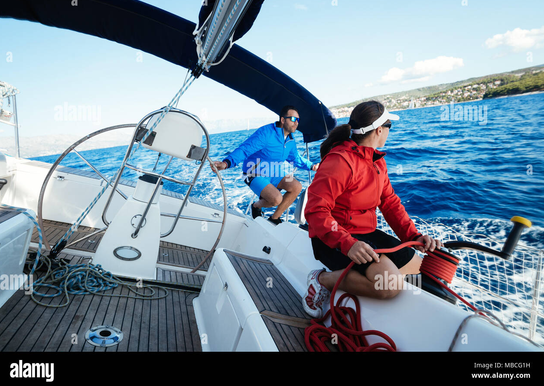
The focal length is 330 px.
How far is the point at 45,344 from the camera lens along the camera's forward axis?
51.7 inches

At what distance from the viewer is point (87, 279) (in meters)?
1.84

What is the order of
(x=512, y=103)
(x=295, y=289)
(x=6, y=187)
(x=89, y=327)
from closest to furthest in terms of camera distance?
(x=89, y=327)
(x=295, y=289)
(x=6, y=187)
(x=512, y=103)

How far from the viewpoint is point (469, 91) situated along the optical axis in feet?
98.1

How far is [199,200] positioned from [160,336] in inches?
79.1

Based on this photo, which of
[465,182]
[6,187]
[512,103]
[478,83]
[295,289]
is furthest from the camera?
[478,83]

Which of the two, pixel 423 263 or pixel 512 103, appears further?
pixel 512 103

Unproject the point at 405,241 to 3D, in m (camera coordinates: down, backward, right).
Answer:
(0.24, -1.63, 0.65)

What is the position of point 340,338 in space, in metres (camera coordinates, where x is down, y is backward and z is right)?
(0.54, -1.24, 0.26)

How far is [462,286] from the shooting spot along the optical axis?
2514 millimetres

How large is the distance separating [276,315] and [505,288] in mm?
2250

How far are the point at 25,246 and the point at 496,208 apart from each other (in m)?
5.35

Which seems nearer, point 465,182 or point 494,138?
point 465,182

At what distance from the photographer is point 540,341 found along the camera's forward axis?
75.1 inches

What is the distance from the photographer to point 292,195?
2.93 meters

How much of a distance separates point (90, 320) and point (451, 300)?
5.05ft

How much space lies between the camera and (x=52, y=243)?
8.60 feet

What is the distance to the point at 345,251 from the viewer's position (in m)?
1.20

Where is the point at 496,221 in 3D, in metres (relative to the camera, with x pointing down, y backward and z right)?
(0.36, -4.20, 2.82)

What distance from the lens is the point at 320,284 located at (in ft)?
4.79

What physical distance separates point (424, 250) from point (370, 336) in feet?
1.38

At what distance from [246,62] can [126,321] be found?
2.17 metres
